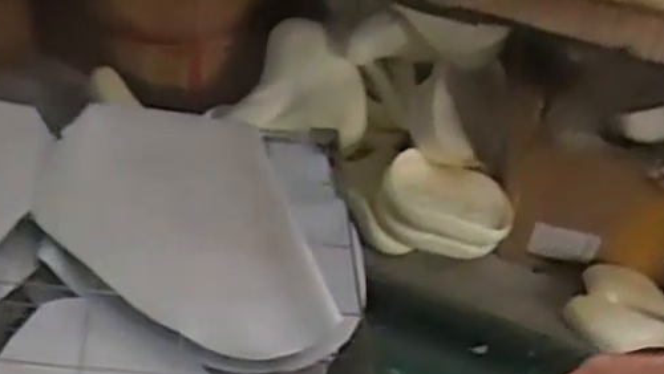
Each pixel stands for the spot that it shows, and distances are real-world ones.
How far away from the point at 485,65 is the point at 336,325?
2.033 feet

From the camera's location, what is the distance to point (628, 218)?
138.6cm

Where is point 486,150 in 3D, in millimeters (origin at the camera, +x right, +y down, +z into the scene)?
(224, -52, 1310)

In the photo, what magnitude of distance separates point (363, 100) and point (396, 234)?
227 mm

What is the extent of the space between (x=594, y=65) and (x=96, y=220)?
1.914 feet

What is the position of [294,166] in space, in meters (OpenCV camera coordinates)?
(-0.048, -0.025, 1.065)

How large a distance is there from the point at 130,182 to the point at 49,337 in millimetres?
264

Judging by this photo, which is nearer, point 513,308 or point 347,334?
point 347,334

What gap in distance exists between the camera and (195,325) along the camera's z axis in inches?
34.48

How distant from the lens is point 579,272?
1.417 metres

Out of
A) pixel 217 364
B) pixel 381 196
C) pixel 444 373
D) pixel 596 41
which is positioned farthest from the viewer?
pixel 444 373

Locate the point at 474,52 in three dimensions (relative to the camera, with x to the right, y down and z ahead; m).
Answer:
(0.210, -0.201, 1.342)

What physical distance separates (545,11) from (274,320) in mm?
436

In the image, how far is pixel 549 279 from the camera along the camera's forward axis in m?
1.413

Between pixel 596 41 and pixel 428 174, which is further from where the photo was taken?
pixel 428 174

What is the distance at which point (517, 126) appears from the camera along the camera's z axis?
1.292 metres

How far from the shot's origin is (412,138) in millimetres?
1482

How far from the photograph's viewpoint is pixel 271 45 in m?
1.372

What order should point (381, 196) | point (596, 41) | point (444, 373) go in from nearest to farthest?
1. point (596, 41)
2. point (381, 196)
3. point (444, 373)

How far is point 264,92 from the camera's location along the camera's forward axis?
1353 millimetres

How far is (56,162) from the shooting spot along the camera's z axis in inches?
38.75

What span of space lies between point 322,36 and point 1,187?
0.573 m

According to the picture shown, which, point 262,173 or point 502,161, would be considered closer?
point 262,173
